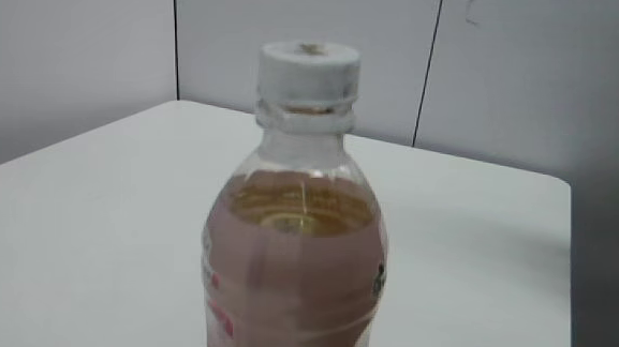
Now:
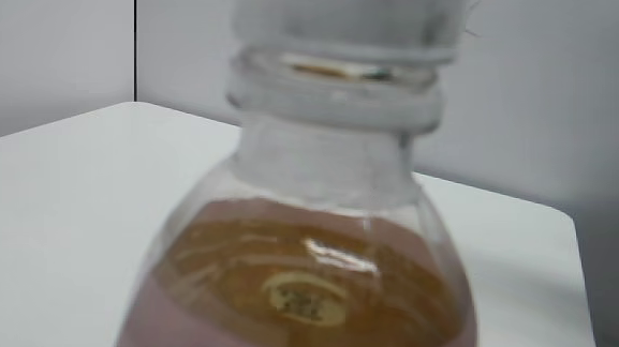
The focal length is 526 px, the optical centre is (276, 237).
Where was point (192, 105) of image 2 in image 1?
[229, 100]
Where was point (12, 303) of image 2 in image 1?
[103, 262]
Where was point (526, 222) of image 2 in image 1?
[526, 189]
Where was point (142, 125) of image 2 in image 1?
[187, 121]
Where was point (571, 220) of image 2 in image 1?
[568, 186]
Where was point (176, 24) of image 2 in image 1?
[213, 29]
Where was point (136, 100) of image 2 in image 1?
[179, 98]
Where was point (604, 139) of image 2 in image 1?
[597, 112]
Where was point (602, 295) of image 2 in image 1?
[604, 253]
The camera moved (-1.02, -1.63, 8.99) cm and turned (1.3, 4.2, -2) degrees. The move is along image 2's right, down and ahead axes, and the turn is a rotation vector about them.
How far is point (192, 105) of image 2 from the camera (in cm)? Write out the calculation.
Match in image 1: (229, 100)
Lens distortion: small
With the camera's turn undone = (229, 100) rotated by (-1.3, -4.2, 2) degrees = (195, 109)
Shift in y = 109 - 105 = 4 px, too small to triangulate
Estimated depth ≈ 71.9 cm
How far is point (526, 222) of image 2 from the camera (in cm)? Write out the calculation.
Match in image 1: (526, 189)
Lens distortion: small
With the camera's turn undone = (526, 189) rotated by (-1.3, -4.2, 2) degrees = (481, 210)
Shift in x = 481 - 526 = -45 px
Pixels from centre = 481 - 276 = 205 px
Depth = (focal length × move right - pixels from centre × move ahead) / shift = (526 × (-1.02) - 205 × 8.99) / (-45) = (-536.52 - 1842.95) / (-45) = -2379.47 / (-45) = 52.9 cm
